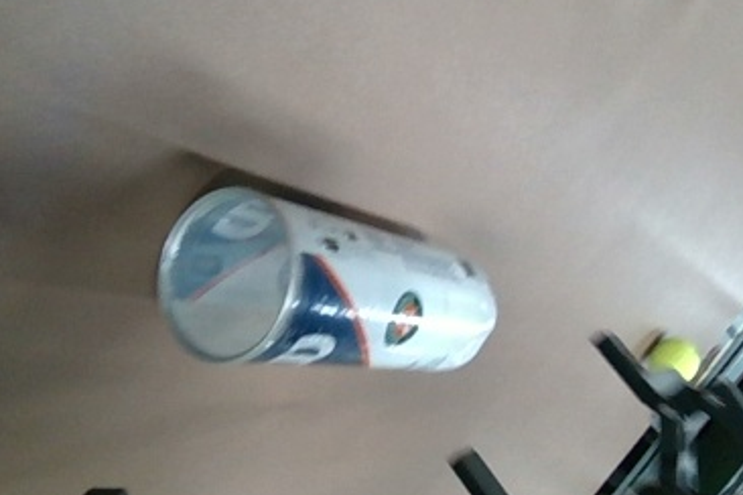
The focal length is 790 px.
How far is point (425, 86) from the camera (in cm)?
42.1
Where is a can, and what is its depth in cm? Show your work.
Pixel: (402, 313)
Edges: (324, 362), (330, 214)
Size in the image = √((330 - 324)² + (362 - 214)²) = 148 px
True size ≈ 6.9 cm
Depth = focal length · true size / size in the image = 790 · 6.9 / 148 = 36.8 cm
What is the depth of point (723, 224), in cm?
101.3
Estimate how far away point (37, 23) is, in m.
0.256
